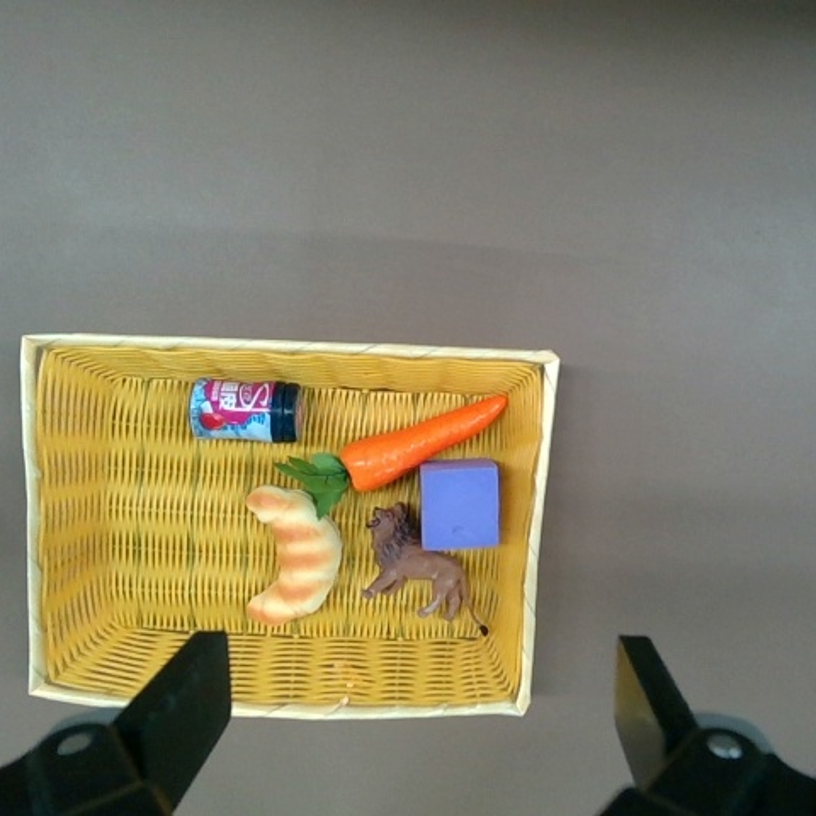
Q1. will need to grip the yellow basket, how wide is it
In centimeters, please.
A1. approx. 38.8cm

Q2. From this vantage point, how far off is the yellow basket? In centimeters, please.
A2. approx. 48.8cm

